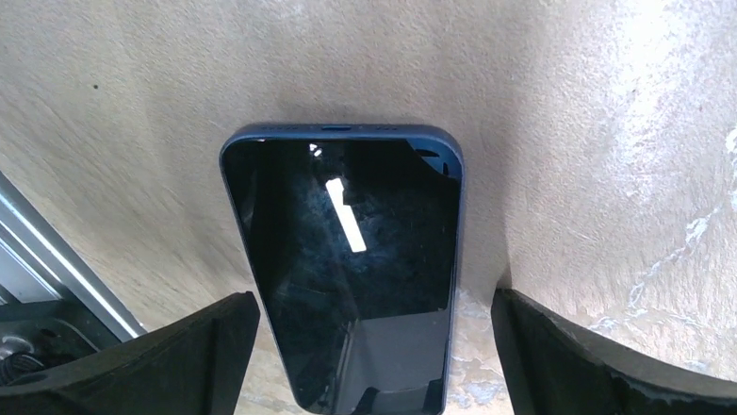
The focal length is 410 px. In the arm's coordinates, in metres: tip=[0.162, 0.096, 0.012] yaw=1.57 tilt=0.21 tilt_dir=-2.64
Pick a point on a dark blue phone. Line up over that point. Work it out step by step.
Dark blue phone: at (350, 245)
Going straight down, the gripper lands at: (376, 298)
Error right in the image: about -0.008 m
Error up in the image: about 0.025 m
Image right, in the arm's axes = (cos(yaw), sin(yaw)) = (cos(1.57), sin(1.57)) = (0.001, 1.000)
Image up, in the arm's axes = (-sin(yaw), cos(yaw)) = (-1.000, 0.001)
Move = error right * image right + error up * image up = -0.008 * (0.001, 1.000) + 0.025 * (-1.000, 0.001) = (-0.025, -0.008) m
New position = tip + move = (0.162, 0.096) + (-0.025, -0.008) = (0.137, 0.088) m
Length of the move = sqrt((-0.025)^2 + (-0.008)^2) = 0.026 m
Lined up already (within 0.02 m)? 0.026 >= 0.02, so no
